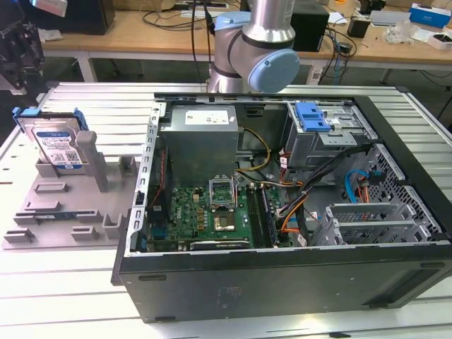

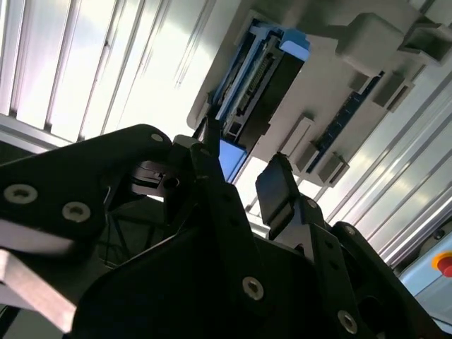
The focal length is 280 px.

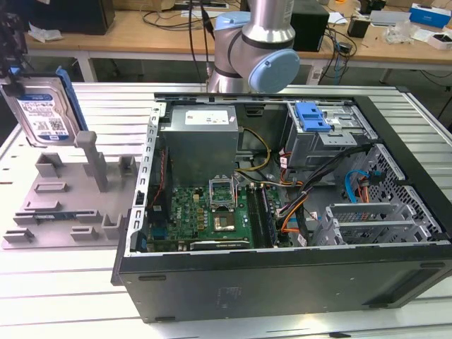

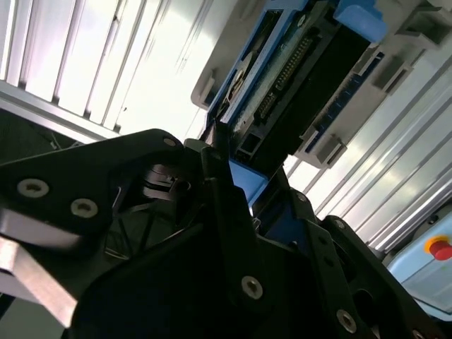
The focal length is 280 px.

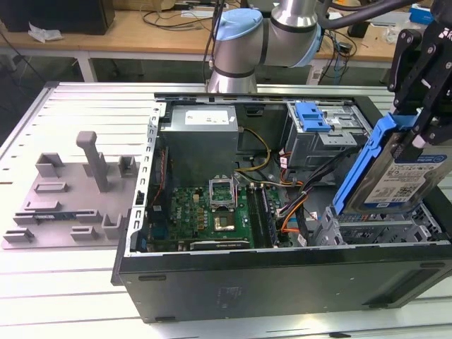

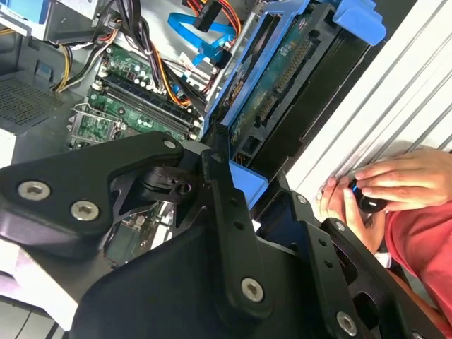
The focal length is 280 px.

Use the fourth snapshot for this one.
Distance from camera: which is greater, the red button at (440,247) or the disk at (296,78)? red button
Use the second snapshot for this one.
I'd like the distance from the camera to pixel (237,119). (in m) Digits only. 0.178
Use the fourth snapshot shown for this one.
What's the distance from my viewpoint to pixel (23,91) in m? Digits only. 0.341
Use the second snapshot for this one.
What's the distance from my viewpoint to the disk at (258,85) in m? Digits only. 0.169
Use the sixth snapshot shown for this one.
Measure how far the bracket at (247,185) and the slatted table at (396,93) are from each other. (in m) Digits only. 0.393
